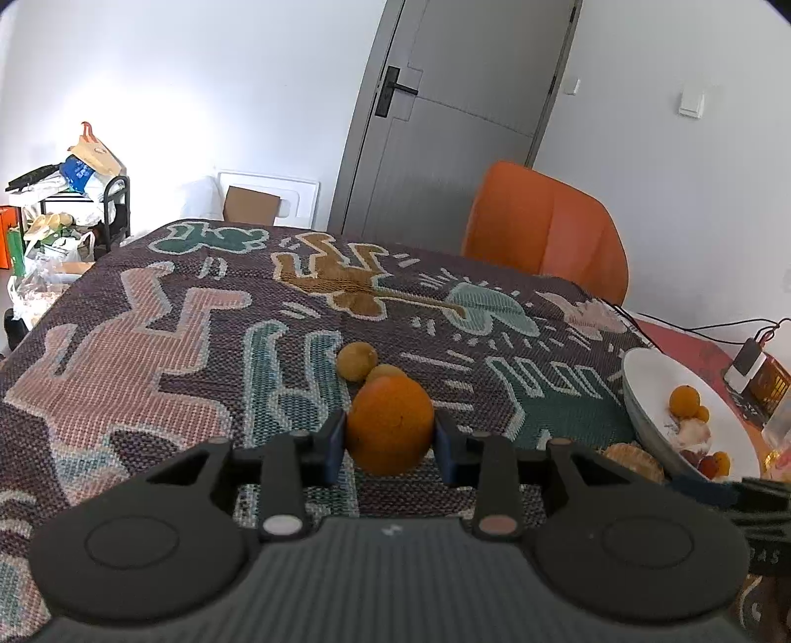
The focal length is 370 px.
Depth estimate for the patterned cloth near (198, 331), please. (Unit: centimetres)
24.0 centimetres

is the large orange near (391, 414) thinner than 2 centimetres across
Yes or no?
no

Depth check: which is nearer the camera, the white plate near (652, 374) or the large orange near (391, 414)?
the large orange

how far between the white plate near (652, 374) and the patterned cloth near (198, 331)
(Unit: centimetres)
43.4 centimetres

